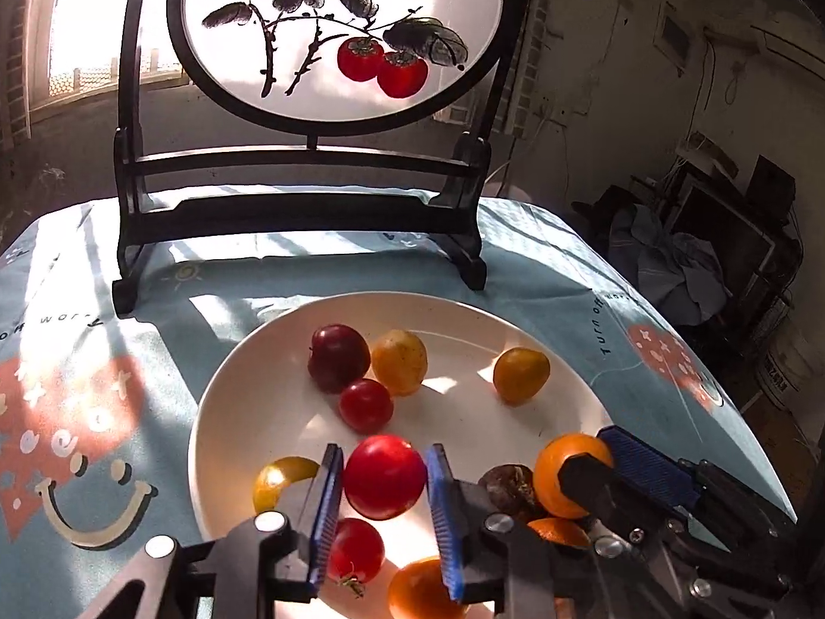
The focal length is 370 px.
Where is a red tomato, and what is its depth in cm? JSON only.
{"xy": [384, 484], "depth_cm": 11.5}
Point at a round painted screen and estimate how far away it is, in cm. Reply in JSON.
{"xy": [317, 48], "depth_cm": 22.2}
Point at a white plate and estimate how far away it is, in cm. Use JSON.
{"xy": [239, 388], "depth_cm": 19.6}
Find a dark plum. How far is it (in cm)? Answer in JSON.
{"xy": [338, 357], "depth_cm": 21.4}
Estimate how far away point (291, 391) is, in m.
0.220
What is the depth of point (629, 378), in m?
0.293
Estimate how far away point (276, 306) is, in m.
0.276
